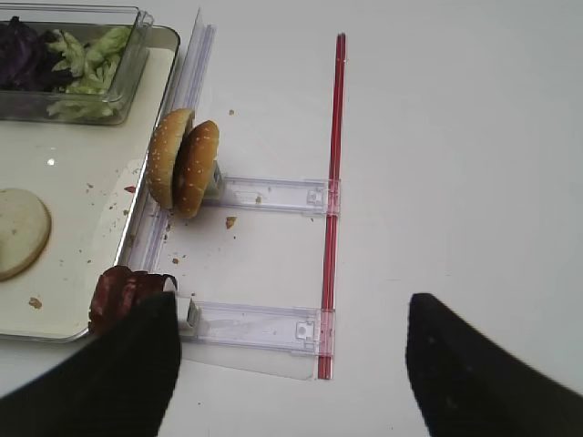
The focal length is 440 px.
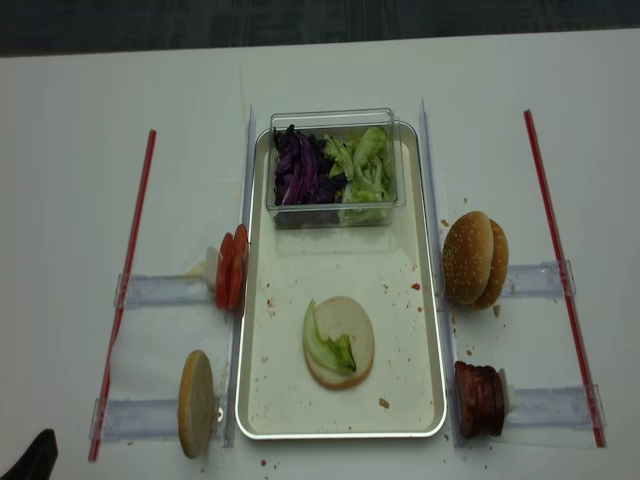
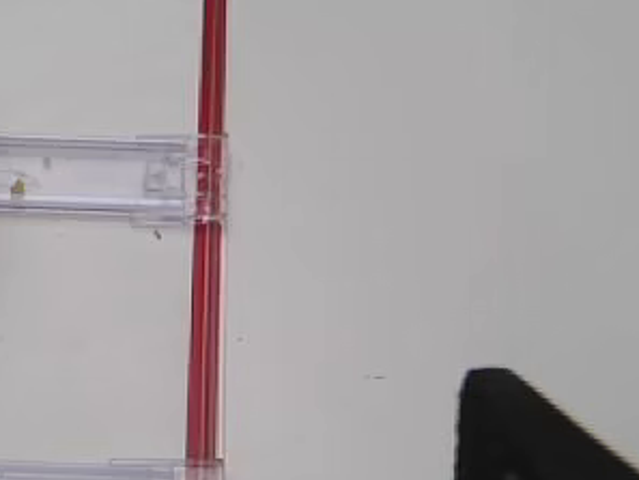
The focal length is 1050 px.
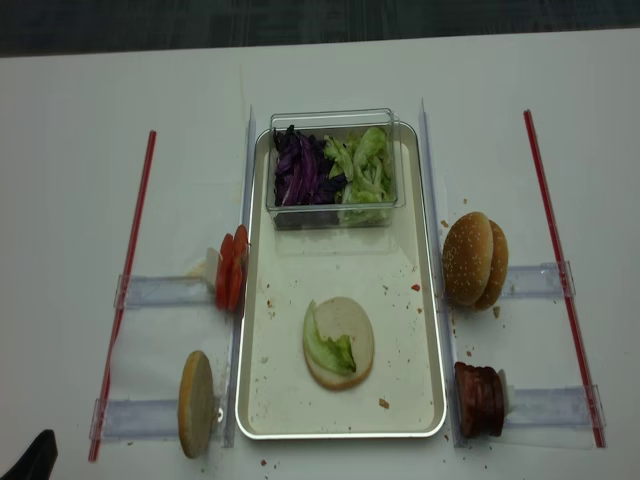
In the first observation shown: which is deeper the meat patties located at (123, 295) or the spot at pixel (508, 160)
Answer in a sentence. Measured from the camera, the farther of the meat patties located at (123, 295) and the spot at pixel (508, 160) is the spot at pixel (508, 160).
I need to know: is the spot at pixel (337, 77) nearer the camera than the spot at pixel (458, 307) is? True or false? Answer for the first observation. false
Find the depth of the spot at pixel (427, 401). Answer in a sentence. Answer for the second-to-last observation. Seen from the camera, the spot at pixel (427, 401) lies at a depth of 37 cm.
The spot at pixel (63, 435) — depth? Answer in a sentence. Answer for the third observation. Along the camera's viewing axis, the spot at pixel (63, 435) is 35 cm out.
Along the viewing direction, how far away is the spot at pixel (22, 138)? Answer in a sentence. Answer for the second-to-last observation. The spot at pixel (22, 138) is at a depth of 41 cm.
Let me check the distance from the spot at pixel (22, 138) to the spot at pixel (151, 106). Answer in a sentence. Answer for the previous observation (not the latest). Measured point to point, the spot at pixel (22, 138) and the spot at pixel (151, 106) are 5 cm apart.
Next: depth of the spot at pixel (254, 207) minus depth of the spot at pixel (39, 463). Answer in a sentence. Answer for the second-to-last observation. Measured from the camera, the spot at pixel (254, 207) sits behind the spot at pixel (39, 463) by 6 cm.
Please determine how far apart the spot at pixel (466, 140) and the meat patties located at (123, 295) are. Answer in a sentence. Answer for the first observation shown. Taking depth into account, the spot at pixel (466, 140) and the meat patties located at (123, 295) are 37 cm apart.
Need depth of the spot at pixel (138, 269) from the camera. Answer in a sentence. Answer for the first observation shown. The spot at pixel (138, 269) sits 41 cm from the camera.
